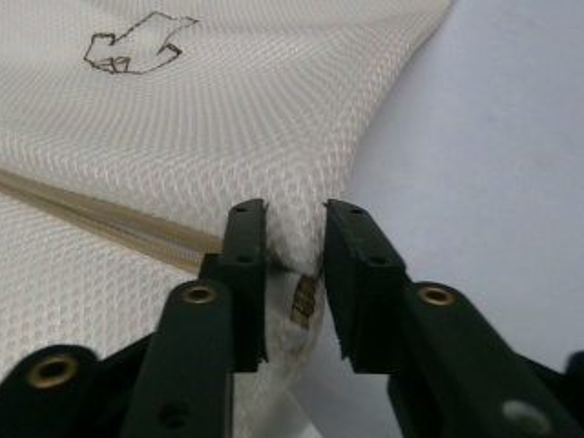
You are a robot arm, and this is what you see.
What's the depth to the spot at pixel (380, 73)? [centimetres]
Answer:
Maybe 17.5 centimetres.
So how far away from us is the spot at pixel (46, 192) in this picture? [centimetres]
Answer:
16.8 centimetres or so.
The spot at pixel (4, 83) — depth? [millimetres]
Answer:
Approximately 211 millimetres.
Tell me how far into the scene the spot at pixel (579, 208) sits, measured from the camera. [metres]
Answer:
0.161 metres.
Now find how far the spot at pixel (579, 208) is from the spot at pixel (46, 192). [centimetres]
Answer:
Around 22.0 centimetres.
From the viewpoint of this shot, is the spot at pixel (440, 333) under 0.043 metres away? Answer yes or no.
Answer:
No.
